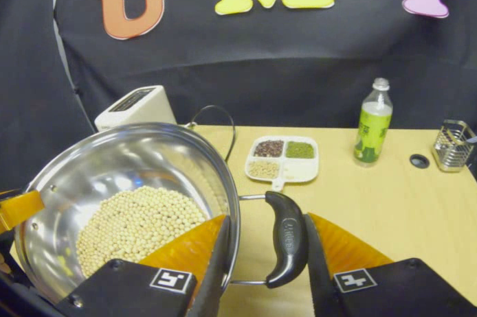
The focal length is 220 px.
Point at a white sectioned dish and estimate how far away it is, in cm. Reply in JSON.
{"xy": [299, 169], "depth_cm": 46.3}
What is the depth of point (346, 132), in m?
0.576
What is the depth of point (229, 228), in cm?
12.7
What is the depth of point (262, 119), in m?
0.759
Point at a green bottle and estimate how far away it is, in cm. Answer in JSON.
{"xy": [375, 115], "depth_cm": 38.3}
